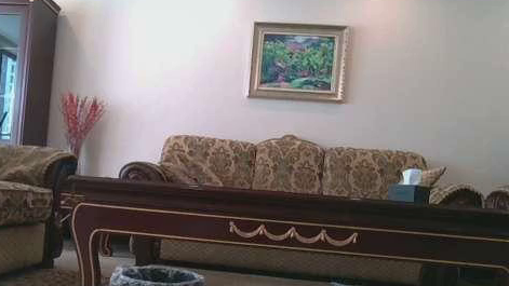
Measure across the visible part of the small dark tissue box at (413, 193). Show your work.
Actual size ≈ 16.6 cm
Opposite edges: (388, 192), (429, 195)
Apparent size = √((429 − 388)² + (195 − 192)²) = 41 px
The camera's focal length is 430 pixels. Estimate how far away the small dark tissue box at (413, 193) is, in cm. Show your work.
Distance = focal length × actual size ÷ apparent size = 430 × 16.6 ÷ 41 = 174.1 cm
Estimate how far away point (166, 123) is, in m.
3.716
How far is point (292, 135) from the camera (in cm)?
351.6
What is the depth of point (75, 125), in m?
3.623
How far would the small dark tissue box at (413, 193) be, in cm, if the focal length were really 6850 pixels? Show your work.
Distance = focal length × actual size ÷ apparent size = 6850 × 16.6 ÷ 41 = 2773.4 cm
